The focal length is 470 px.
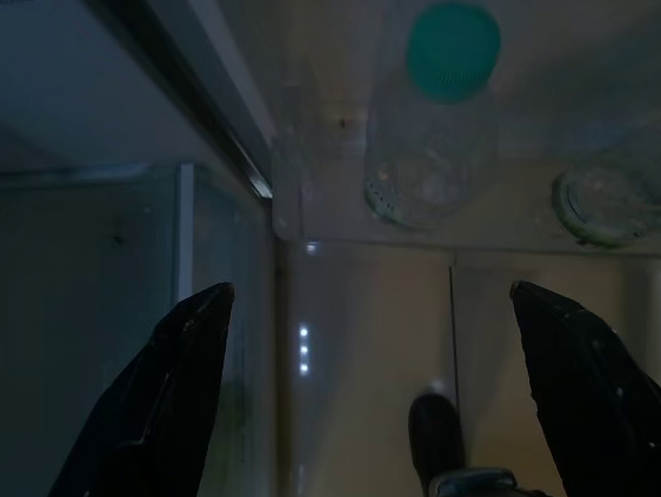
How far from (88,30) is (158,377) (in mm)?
209

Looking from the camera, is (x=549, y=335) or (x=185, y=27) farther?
(x=185, y=27)

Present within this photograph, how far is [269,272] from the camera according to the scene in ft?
2.173

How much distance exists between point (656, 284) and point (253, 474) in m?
0.603

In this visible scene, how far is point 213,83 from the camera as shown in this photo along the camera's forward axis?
275mm

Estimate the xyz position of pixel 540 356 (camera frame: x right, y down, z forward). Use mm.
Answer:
(44, 22, 96)

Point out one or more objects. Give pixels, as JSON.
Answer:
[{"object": "green-capped bottle", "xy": [438, 104]}]

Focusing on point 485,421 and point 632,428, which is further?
point 485,421

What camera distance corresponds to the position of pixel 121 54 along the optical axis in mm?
245

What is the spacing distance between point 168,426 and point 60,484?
0.051 feet

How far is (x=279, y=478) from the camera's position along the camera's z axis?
0.651 m

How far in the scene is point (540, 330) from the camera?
95 millimetres

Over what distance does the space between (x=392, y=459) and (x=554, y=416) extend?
62.1 centimetres

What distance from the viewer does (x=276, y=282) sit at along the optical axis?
688mm

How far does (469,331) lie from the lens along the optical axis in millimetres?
669

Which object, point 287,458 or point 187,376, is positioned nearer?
point 187,376

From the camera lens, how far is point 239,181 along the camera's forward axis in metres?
0.468

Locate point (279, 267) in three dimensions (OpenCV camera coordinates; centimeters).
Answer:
(-7.4, 2.8, 69.0)
